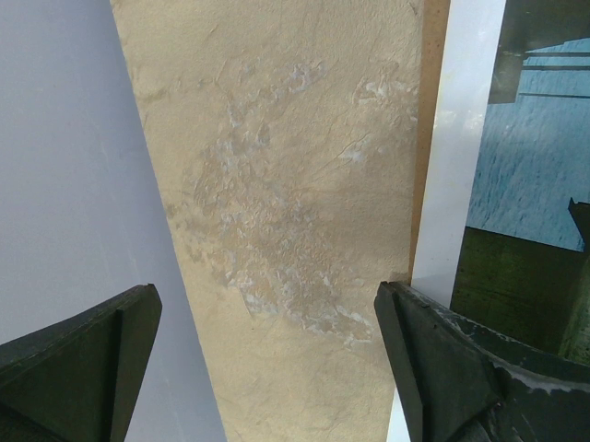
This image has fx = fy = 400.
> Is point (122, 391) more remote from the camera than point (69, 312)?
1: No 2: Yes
1
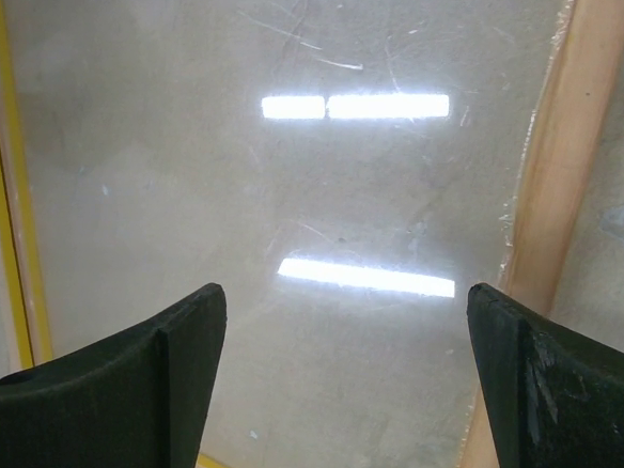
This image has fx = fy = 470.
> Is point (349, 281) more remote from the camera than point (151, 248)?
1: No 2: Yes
1
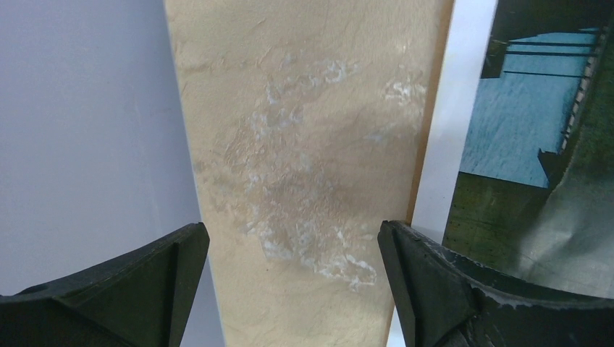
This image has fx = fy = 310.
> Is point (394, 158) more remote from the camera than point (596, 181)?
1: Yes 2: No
1
